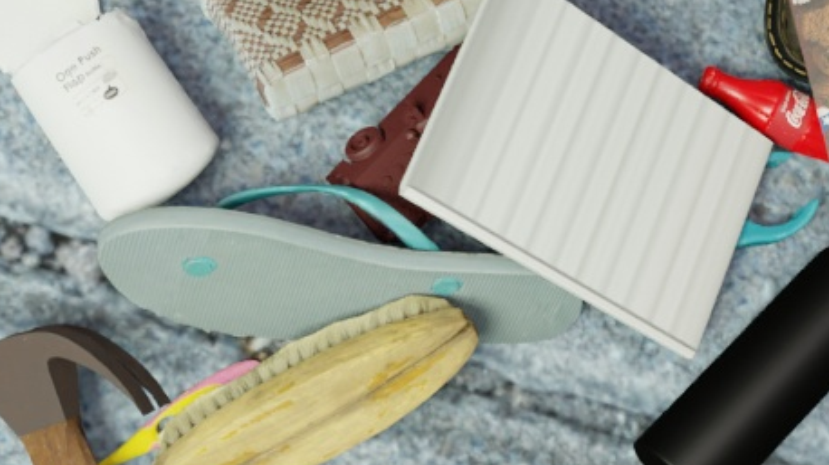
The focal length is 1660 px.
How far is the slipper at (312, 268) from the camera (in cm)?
92.6
